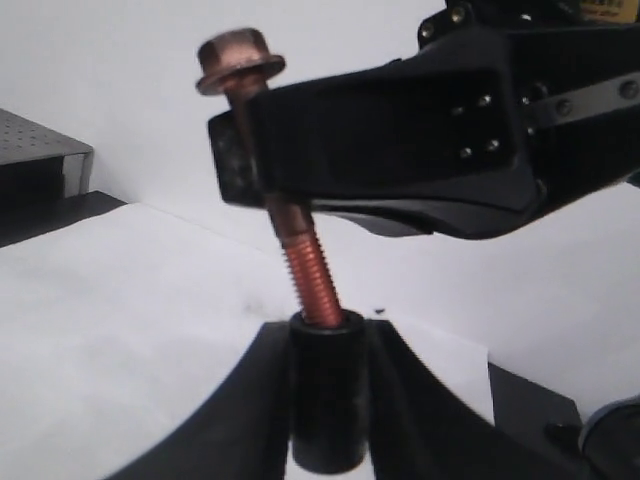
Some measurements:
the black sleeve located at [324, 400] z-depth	10.1 centimeters
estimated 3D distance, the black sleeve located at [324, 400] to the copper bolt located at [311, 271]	2.6 centimeters
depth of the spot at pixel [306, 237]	10.2 centimeters
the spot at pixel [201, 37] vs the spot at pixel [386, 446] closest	the spot at pixel [386, 446]
